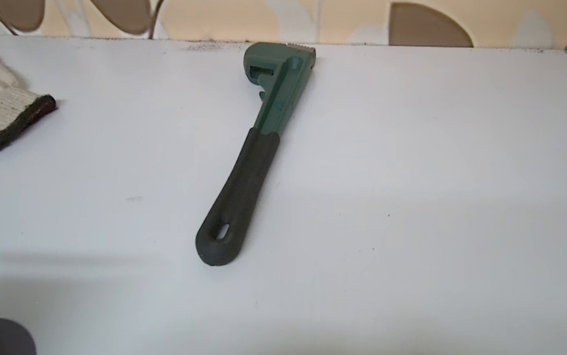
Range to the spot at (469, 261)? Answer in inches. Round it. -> 8 inches
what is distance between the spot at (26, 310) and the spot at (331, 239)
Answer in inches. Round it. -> 7 inches
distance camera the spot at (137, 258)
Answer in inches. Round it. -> 9 inches
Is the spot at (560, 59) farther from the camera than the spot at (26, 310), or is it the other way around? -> the spot at (560, 59)
